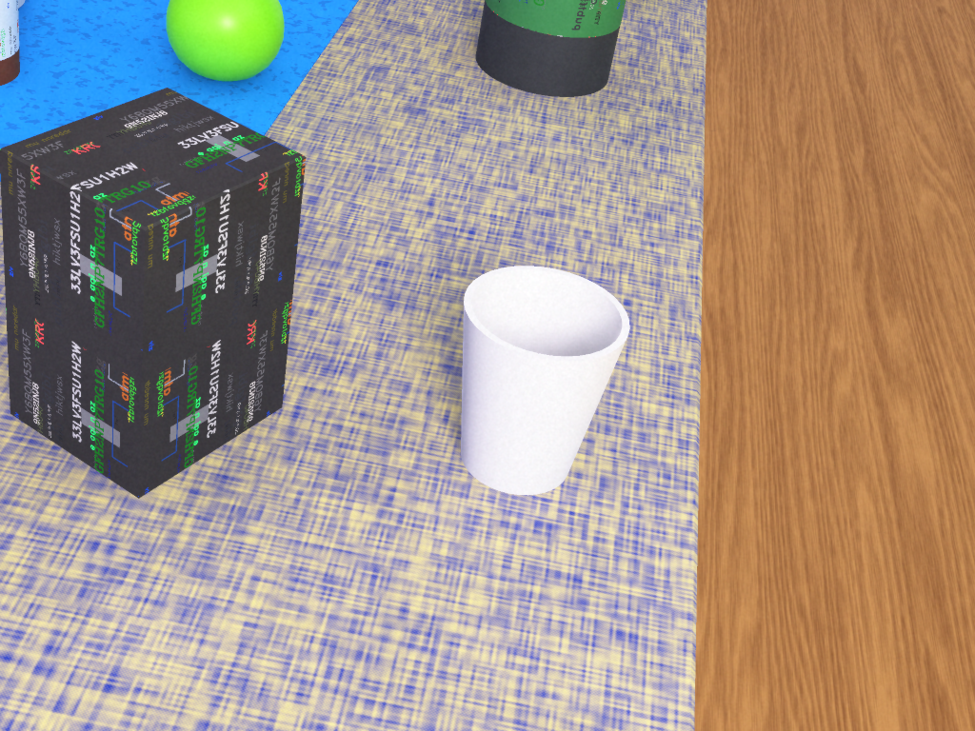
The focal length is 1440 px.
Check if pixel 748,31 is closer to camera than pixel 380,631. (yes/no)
no
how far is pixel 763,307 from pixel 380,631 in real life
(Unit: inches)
76.2
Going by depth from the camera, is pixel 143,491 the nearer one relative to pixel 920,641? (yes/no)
yes
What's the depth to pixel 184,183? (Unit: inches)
20.0
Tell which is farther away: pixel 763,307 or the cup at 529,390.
pixel 763,307
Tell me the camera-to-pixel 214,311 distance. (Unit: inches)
21.1
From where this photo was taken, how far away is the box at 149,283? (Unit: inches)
19.5
